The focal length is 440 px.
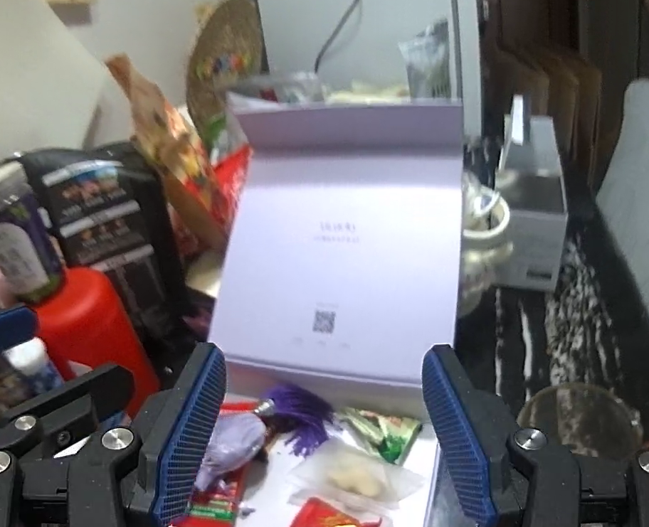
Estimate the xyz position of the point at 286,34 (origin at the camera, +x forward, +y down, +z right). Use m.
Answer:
(0.932, -0.539, -0.091)

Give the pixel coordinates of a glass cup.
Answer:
[579,419]

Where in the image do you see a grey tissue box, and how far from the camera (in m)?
(535,219), 0.444 m

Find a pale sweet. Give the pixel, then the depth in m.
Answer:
[354, 479], 0.309 m

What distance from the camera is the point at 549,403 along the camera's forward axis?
0.253 metres

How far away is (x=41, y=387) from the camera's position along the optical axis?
0.298 meters

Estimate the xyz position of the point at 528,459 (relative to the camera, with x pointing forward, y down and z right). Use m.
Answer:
(0.071, 0.038, 0.039)

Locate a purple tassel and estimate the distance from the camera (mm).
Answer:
(302, 407), 375 mm

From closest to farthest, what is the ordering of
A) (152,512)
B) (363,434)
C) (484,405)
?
(152,512) < (484,405) < (363,434)

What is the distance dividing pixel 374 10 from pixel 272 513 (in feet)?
3.082

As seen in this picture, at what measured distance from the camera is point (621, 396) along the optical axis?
0.344 meters

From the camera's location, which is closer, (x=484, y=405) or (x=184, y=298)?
(x=484, y=405)

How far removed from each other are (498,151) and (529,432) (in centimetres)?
88.2

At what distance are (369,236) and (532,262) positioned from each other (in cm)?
22.3

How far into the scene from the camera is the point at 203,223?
0.454m

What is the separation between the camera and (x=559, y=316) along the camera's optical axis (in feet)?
1.492

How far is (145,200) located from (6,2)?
13.13 inches

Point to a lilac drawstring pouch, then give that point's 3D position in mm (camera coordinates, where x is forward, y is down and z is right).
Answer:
(230,444), at (315, 142, -72)

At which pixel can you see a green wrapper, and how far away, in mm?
(383, 429), 344 mm

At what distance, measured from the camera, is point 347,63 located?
93.3cm

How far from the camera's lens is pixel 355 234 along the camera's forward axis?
396mm

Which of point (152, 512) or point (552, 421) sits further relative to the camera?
point (552, 421)

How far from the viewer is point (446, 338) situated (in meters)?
0.346
